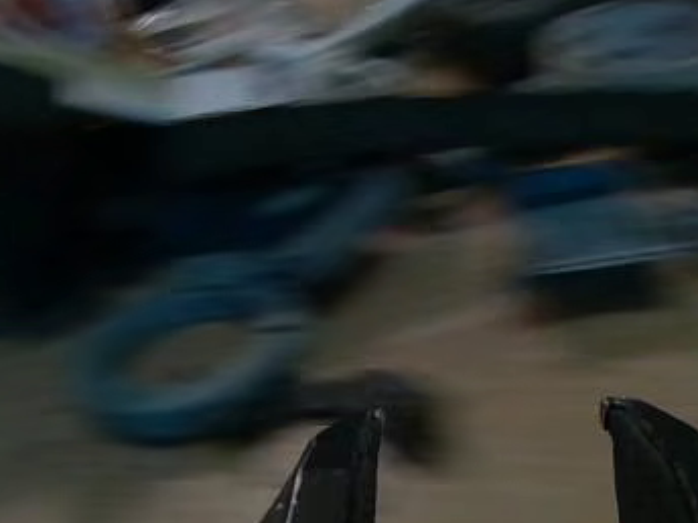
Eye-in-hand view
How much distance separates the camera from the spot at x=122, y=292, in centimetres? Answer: 31 cm
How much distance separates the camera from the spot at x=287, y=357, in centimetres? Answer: 25 cm
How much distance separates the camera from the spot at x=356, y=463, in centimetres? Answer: 9 cm
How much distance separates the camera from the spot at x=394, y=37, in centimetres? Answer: 46 cm
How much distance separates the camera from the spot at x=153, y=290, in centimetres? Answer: 30 cm
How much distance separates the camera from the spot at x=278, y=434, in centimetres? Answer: 24 cm
